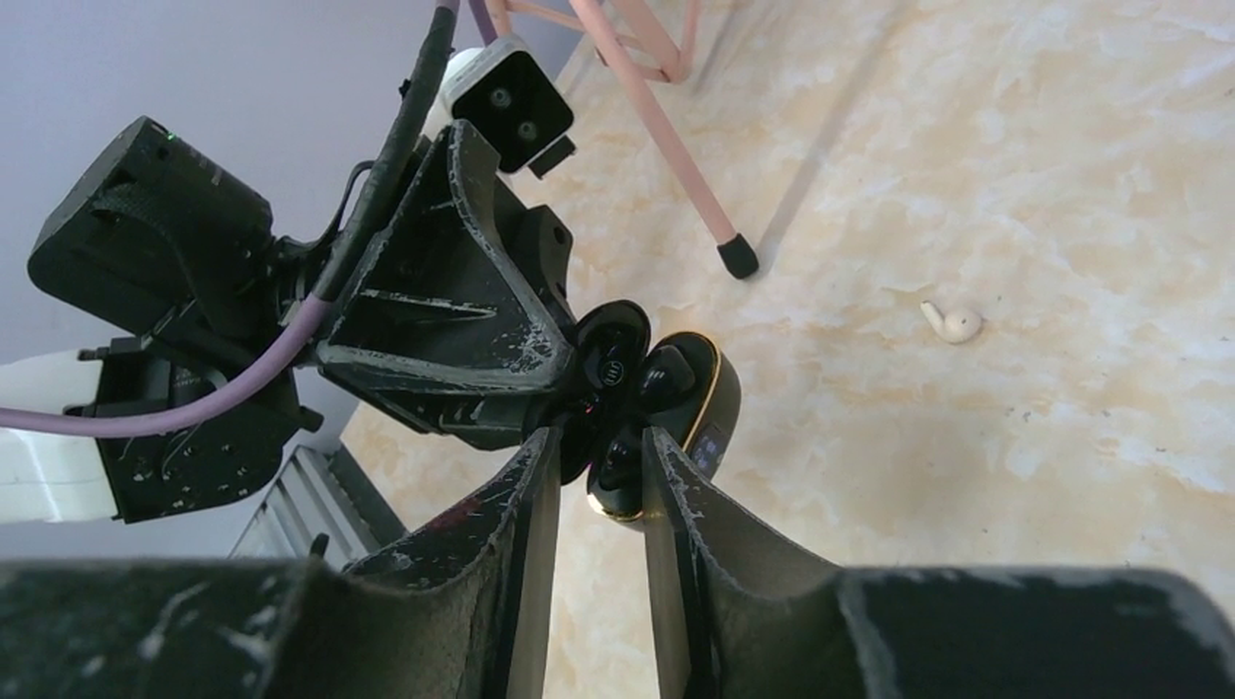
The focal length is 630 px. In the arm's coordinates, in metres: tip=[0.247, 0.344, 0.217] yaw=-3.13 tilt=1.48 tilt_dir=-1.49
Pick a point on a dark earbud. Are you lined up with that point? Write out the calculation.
Dark earbud: at (666, 379)
Going straight down, the gripper lands at: (870, 599)
Error right in the image ≈ 0.012 m (measured parallel to the ground, though from here the point appears left of the landing spot)
Error up in the image ≈ 0.018 m
Image right, in the arm's axes = (cos(yaw), sin(yaw)) = (cos(-3.13), sin(-3.13)) = (-1.000, -0.012)
Image up, in the arm's axes = (-sin(yaw), cos(yaw)) = (0.012, -1.000)
Move = error right · image right + error up · image up = 0.012 · (-1.000, -0.012) + 0.018 · (0.012, -1.000) = (-0.012, -0.018) m
New position = tip + move = (0.247, 0.344) + (-0.012, -0.018) = (0.235, 0.326) m
Distance to move = √((-0.012)² + (-0.018)²) = 0.022 m
Lined up (within 0.02 m)? 0.022 ≥ 0.02, so no
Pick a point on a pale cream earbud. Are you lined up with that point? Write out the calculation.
Pale cream earbud: at (959, 326)
Going straight down, the gripper lands at: (870, 599)
Error right in the image ≈ 0.073 m
Error up in the image ≈ 0.113 m
Image right, in the arm's axes = (cos(yaw), sin(yaw)) = (cos(-3.13), sin(-3.13)) = (-1.000, -0.012)
Image up, in the arm's axes = (-sin(yaw), cos(yaw)) = (0.012, -1.000)
Move = error right · image right + error up · image up = 0.073 · (-1.000, -0.012) + 0.113 · (0.012, -1.000) = (-0.072, -0.114) m
New position = tip + move = (0.247, 0.344) + (-0.072, -0.114) = (0.175, 0.230) m
Distance to move = √((-0.072)² + (-0.114)²) = 0.135 m
Lined up (within 0.02 m)? 0.135 ≥ 0.02, so no
